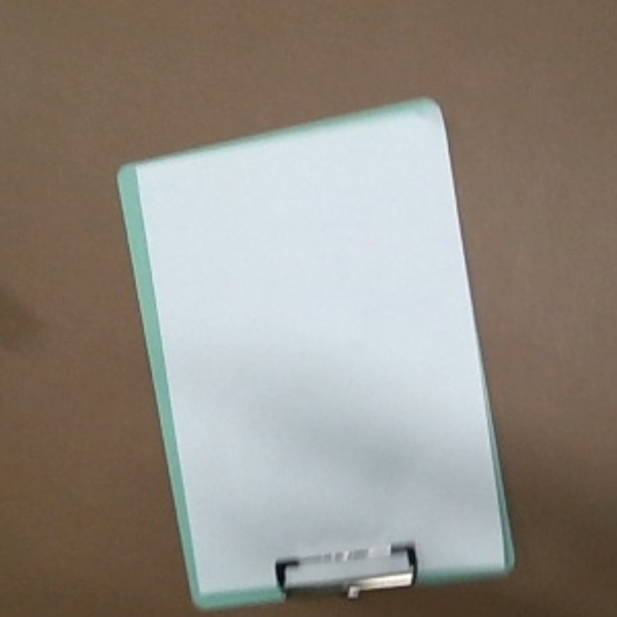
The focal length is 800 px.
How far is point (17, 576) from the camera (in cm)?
57.4
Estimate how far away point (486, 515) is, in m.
0.513
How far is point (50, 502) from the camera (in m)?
0.567
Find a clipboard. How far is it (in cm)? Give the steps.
Pixel: (303, 280)
Edges: (278, 132), (352, 595)
Size in the image = √((352 − 278)² + (595 − 132)²) = 469 px
Real size ≈ 31.0 cm
Depth = focal length × real size / size in the image = 800 × 31.0 / 469 = 52.9 cm
